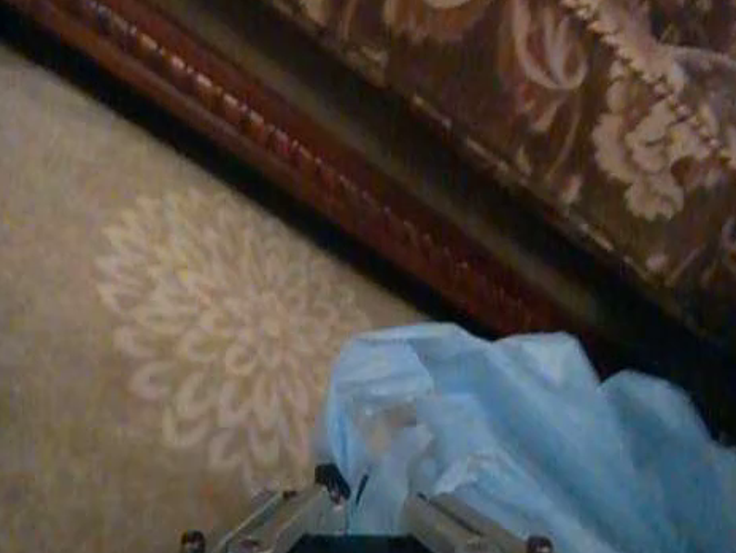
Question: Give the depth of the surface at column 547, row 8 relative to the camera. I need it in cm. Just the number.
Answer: 66.3

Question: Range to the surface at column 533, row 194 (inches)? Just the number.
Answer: 29.1

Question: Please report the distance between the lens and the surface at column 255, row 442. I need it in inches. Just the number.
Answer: 21.8

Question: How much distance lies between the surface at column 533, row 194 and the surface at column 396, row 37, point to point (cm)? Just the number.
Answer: 25.7

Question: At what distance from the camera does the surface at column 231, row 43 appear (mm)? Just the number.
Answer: 692

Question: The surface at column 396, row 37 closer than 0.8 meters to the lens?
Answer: Yep.

